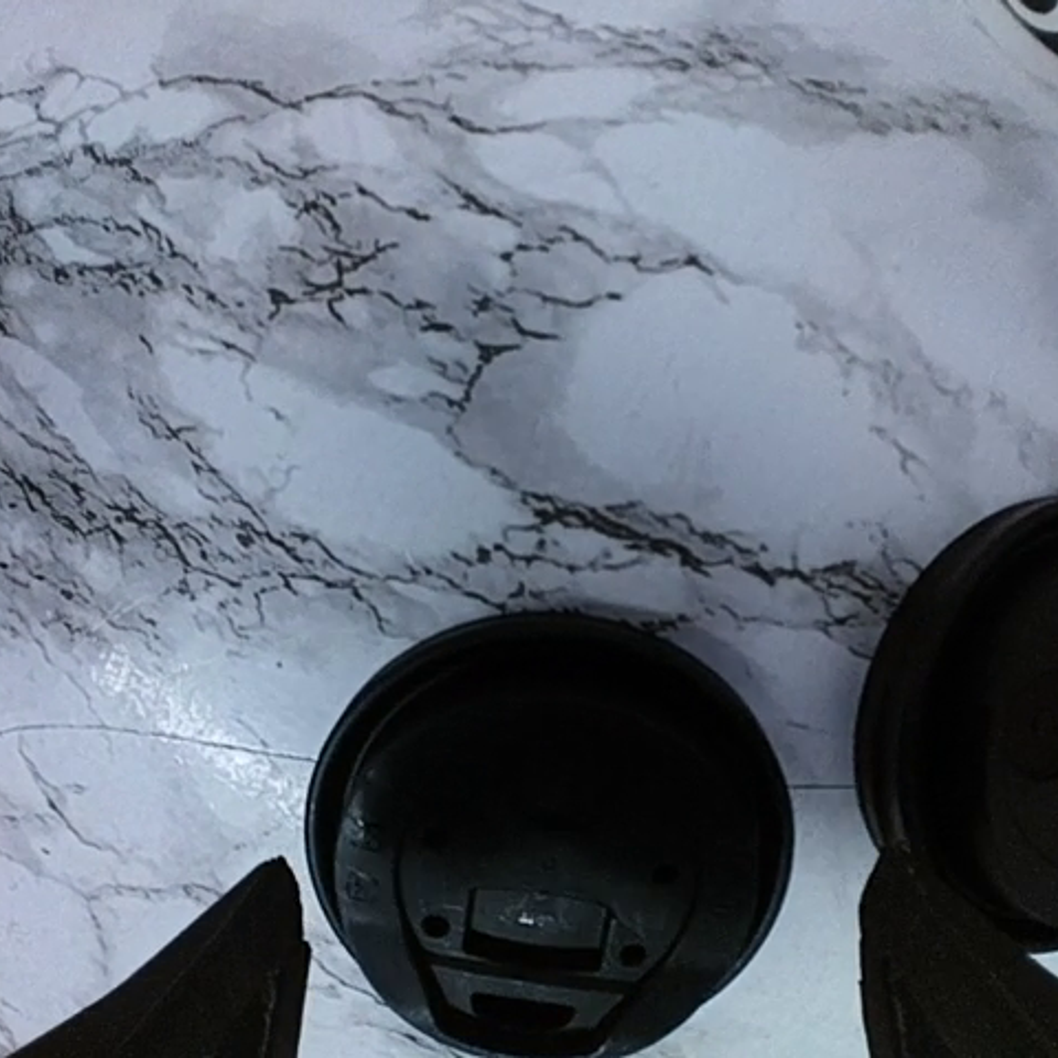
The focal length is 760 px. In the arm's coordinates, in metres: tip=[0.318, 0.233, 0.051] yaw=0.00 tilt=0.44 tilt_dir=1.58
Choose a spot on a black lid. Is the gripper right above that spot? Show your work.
Black lid: pixel (552, 825)
Where the gripper would land: (582, 846)
Error right in the picture ≈ -0.005 m
Error up in the picture ≈ 0.003 m
Picture right, in the arm's axes = (cos(yaw), sin(yaw)) = (cos(0.00), sin(0.00)) = (1.000, 0.000)
Picture up, in the arm's axes = (-sin(yaw), cos(yaw)) = (0.000, 1.000)
Move = error right × picture right + error up × picture up = -0.005 × (1.000, 0.000) + 0.003 × (0.000, 1.000) = (-0.005, 0.003) m
New position = tip + move = (0.318, 0.233) + (-0.005, 0.003) = (0.313, 0.236) m
Length of the move = √((-0.005)² + 0.003²) = 0.006 m
Lined up (within 0.02 m)? 0.006 < 0.02, so yes
